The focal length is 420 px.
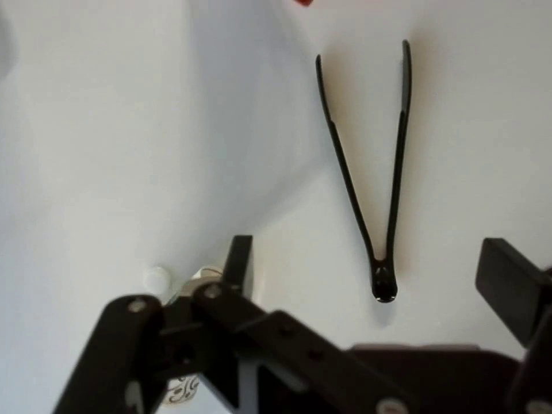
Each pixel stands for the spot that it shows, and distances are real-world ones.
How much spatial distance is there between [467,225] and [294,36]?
0.742 feet

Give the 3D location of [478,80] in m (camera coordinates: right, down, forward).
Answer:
(0.164, -0.103, 0.340)

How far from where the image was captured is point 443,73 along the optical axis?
0.34 metres

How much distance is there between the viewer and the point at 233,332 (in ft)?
0.31

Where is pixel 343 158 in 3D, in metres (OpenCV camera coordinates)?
(0.059, -0.042, 0.368)

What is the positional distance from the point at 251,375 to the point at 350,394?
0.103ft

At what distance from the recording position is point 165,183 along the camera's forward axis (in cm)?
40.1

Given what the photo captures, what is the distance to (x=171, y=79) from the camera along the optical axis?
366 mm

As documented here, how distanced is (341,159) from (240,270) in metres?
0.26

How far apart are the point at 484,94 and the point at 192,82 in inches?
9.61

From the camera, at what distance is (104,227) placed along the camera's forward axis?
1.394 feet

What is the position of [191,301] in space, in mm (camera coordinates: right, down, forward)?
(-22, 25, 113)

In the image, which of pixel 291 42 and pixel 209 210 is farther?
pixel 209 210

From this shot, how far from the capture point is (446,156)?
1.191ft

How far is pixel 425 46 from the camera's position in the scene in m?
0.34

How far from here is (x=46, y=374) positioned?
498mm

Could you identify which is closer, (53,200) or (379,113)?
(379,113)

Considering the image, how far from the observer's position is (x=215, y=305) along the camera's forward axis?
0.11m

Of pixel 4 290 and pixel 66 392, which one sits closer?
pixel 66 392

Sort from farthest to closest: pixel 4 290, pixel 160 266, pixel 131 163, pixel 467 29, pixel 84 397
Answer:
pixel 4 290, pixel 160 266, pixel 131 163, pixel 467 29, pixel 84 397

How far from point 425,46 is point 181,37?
0.20m

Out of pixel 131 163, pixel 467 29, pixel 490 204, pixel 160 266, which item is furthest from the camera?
pixel 160 266

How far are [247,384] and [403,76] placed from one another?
0.31 meters
